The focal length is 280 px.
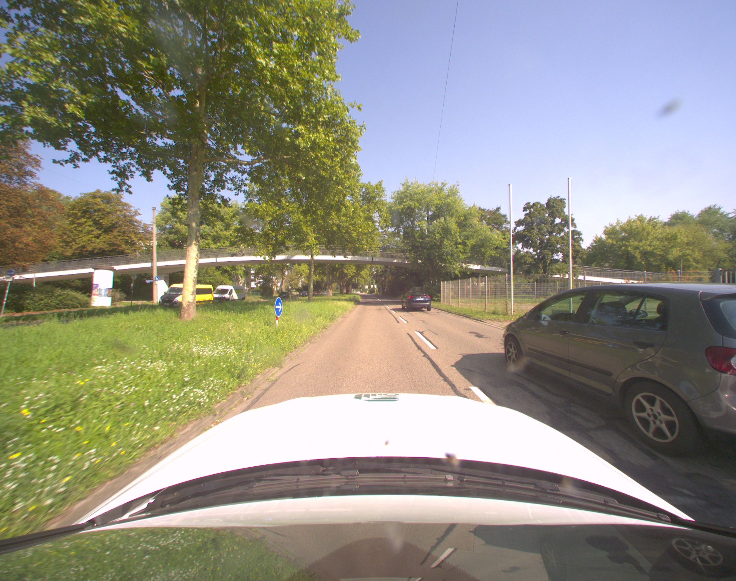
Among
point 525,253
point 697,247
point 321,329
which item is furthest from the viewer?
point 697,247

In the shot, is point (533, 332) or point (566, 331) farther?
point (533, 332)

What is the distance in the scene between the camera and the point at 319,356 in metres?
6.63

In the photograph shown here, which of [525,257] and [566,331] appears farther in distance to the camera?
[525,257]

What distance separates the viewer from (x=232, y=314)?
1092cm

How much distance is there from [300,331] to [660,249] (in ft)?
158

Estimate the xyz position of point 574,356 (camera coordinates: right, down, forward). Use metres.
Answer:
(2.59, 0.86, 3.54)

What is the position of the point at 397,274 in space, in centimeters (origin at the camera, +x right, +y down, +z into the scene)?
(461, -279, 5270)

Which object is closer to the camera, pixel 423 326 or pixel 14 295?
pixel 423 326

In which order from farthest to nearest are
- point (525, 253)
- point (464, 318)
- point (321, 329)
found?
point (525, 253)
point (464, 318)
point (321, 329)

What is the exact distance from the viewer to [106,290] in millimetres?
26728

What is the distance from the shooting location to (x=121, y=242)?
37325mm

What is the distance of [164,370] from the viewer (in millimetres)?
3943

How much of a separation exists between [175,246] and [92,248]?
1430cm

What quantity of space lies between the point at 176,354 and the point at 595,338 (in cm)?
649

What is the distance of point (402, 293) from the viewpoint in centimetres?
5369

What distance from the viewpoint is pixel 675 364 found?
236 centimetres

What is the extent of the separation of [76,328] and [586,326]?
40.7 feet

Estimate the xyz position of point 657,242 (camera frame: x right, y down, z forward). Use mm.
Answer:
(37506, -6078, 36375)

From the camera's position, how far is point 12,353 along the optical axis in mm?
3871

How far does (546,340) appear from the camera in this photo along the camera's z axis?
413 cm

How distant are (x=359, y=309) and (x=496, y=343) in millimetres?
16441

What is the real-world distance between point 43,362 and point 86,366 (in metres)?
0.51
